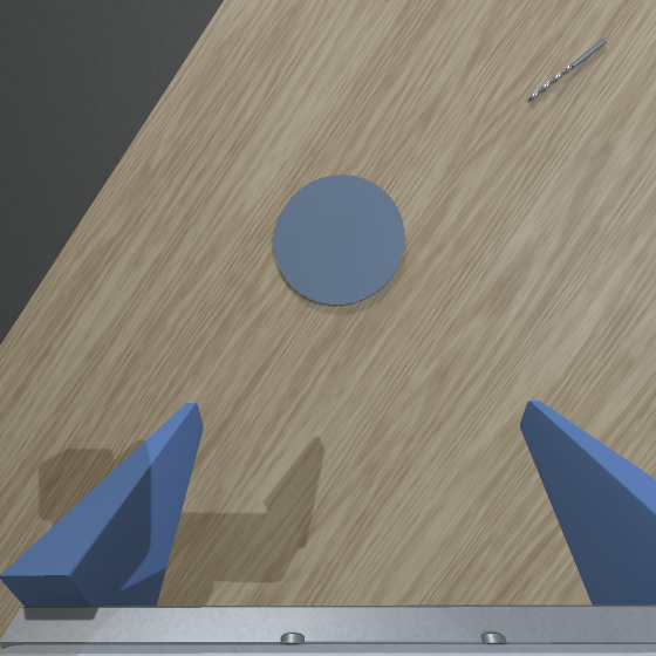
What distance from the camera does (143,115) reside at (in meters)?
1.34

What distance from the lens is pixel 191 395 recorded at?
290 mm

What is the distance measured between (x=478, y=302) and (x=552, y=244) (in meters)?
0.06

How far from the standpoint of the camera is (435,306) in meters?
0.27

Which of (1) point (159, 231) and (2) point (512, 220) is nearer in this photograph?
(2) point (512, 220)

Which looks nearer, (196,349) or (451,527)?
(451,527)

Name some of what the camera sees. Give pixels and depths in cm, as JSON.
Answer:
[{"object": "coaster", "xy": [339, 239], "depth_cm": 27.5}]

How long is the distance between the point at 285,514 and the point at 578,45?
0.40 metres

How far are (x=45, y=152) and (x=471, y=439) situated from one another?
5.816 ft

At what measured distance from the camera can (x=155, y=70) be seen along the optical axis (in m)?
1.34

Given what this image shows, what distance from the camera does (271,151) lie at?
0.954 feet

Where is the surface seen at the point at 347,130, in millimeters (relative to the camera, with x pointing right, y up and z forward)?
(15, 150, 283)

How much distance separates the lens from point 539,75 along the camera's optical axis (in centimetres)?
26.5

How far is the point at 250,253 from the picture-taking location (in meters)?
0.29

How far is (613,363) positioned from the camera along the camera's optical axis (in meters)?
0.25

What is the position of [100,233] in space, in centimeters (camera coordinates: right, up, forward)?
(-18.8, 7.8, 30.8)

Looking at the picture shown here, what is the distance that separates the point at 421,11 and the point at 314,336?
0.26 meters

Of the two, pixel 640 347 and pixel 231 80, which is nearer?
pixel 640 347
